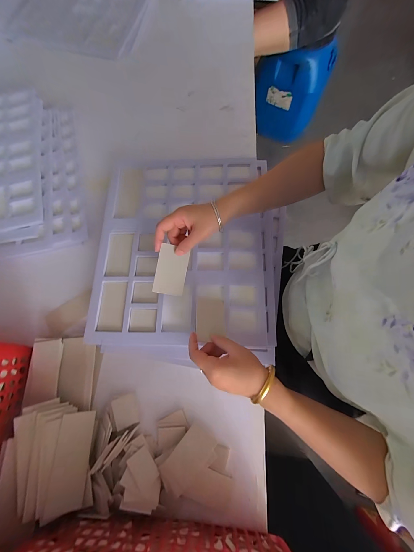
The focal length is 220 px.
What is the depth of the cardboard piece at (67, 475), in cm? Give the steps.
Edge pixels: (82, 412), (57, 517)
Actual span ≈ 19.0 cm
Span in pixels = √((82 − 57)² + (517 − 412)²) = 108 px
Depth = focal length × actual span / span in pixels = 220 × 19.0 / 108 = 38.7 cm
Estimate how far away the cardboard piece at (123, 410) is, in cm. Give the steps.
Edge pixels: (120, 396), (128, 427)
Actual span ≈ 6.3 cm
Span in pixels = √((128 − 120)² + (427 − 396)²) = 32 px
Depth = focal length × actual span / span in pixels = 220 × 6.3 / 32 = 43.3 cm
